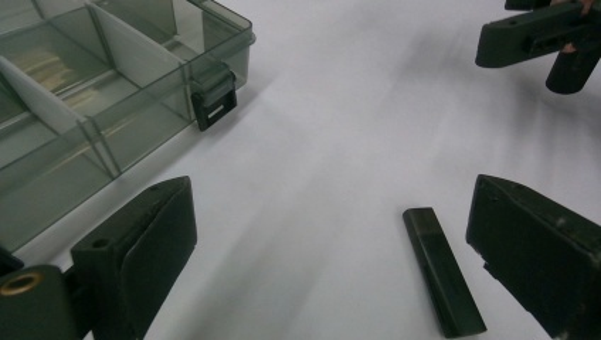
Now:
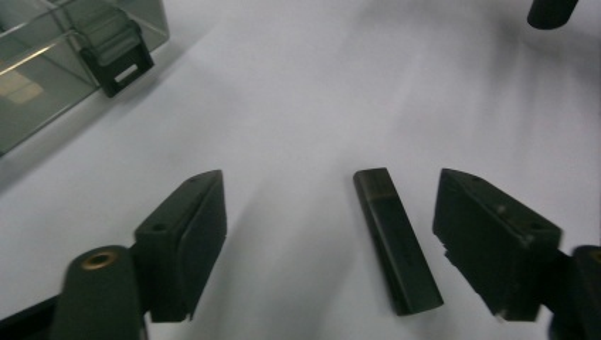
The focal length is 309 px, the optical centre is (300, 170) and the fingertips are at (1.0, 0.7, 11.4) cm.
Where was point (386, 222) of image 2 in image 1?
[434, 254]
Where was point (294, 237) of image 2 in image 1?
[354, 263]
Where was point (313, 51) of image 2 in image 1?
[364, 100]
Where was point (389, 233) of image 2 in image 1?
[437, 264]
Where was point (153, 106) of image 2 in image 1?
[235, 141]
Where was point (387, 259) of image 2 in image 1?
[436, 288]
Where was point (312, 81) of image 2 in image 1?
[364, 126]
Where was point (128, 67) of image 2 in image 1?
[218, 107]
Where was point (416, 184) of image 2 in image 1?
[456, 223]
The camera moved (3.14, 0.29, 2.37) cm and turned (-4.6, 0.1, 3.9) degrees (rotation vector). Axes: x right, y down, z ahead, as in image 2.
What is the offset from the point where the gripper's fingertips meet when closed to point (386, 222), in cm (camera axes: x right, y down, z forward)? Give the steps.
Same point in image 1: (434, 254)
Lens distortion: small
Corrected for the turn = (434, 254) rotated by (4.6, -0.1, -3.9) degrees = (436, 219)
Disparity in x = 436 - 386 = 50 px
Pixels from centre = 436 - 300 = 136 px
Depth = (focal length * move right - pixels from centre * move ahead) / disparity = (309 * 3.14 - 136 * 2.37) / 50 = (970.26 - 322.32) / 50 = 647.94 / 50 = 13.0 cm
Right of the camera = (x - centre x) * depth / focal length = (386 - 300) * 13.0 / 309 = 3.6 cm
Down from the camera = (y - centre y) * depth / focal length = (222 - 170) * 13.0 / 309 = 2.2 cm
From the fingertips = (right, down, depth) - fingertips = (3.6, 2.2, 13.0) - (1.0, 0.7, 11.4) = (2.6, 1.5, 1.6) cm
Is that point where the fingertips would close? no
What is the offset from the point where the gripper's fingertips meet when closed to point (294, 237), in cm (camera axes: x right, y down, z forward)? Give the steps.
Same point in image 1: (354, 263)
Lens distortion: small
Corrected for the turn = (354, 263) rotated by (4.6, -0.1, -3.9) degrees = (358, 233)
Disparity in x = 358 - 294 = 64 px
Pixels from centre = 358 - 300 = 58 px
Depth = (focal length * move right - pixels from centre * move ahead) / disparity = (309 * 3.14 - 58 * 2.37) / 64 = (970.26 - 137.46) / 64 = 832.8 / 64 = 13.0 cm
Right of the camera = (x - centre x) * depth / focal length = (294 - 300) * 13.0 / 309 = -0.3 cm
Down from the camera = (y - centre y) * depth / focal length = (237 - 170) * 13.0 / 309 = 2.8 cm
From the fingertips = (right, down, depth) - fingertips = (-0.3, 2.8, 13.0) - (1.0, 0.7, 11.4) = (-1.3, 2.1, 1.6) cm
Is that point where the fingertips would close? no
